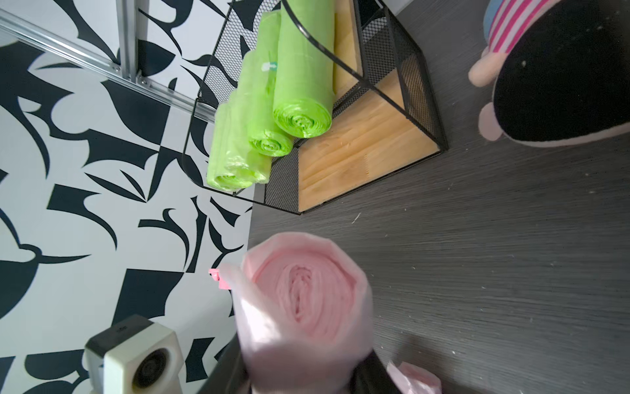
Prompt: How far would I have to move to get from the pink roll at [307, 300] to the point at [408, 341] in a straight line in mm? Digits only.
Response: 256

Prompt: Depth to the point at [500, 93], please. Measure in mm. Digits only.
Response: 175

Prompt: What's the z-distance of the point at [174, 335] from the camera in mm? Digits only.
Response: 147

Prompt: Is the pink roll at [307, 300] less than 100 millimeters away from where the picture was taken?
Response: yes

Prompt: Roughly how far is the point at [276, 90] from the point at [113, 361] in the actual scene in mm? Digits only.
Response: 198

Prompt: Give me the depth of the point at [408, 341]. Measure in mm. Digits only.
Response: 258

Prompt: Report the depth value at the point at [276, 90]. Measure in mm. Digits only.
Response: 185

